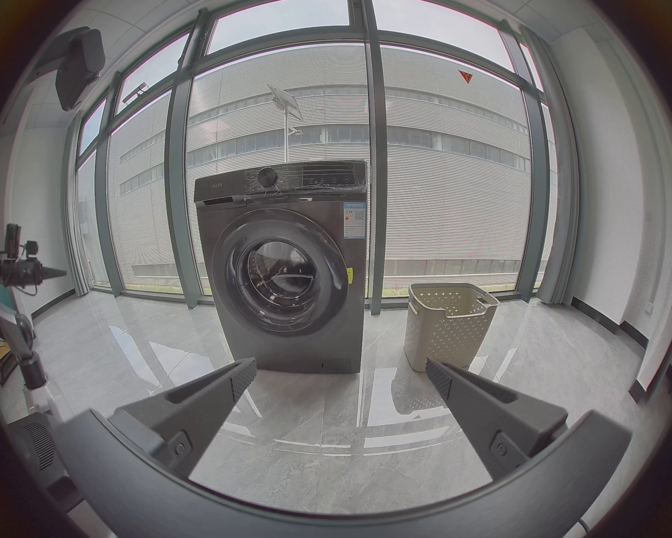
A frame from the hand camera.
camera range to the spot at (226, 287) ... 56.7 cm
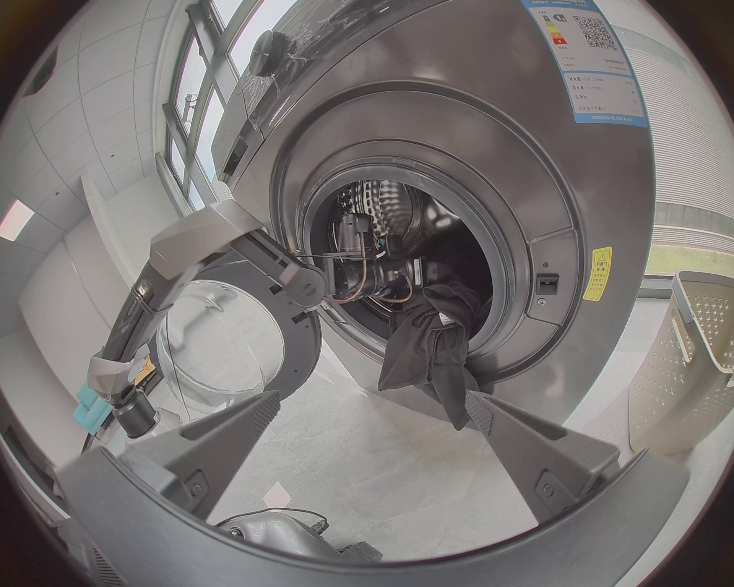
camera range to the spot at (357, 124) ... 15.0 cm
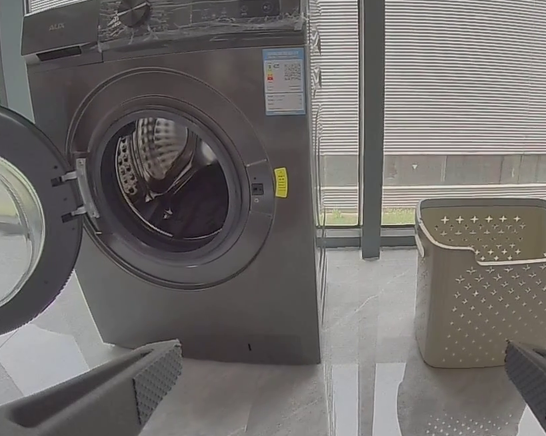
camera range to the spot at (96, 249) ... 76.1 cm
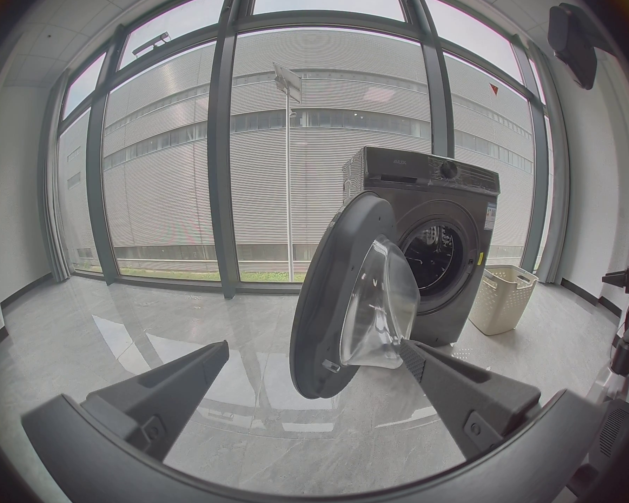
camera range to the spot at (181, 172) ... 105.6 cm
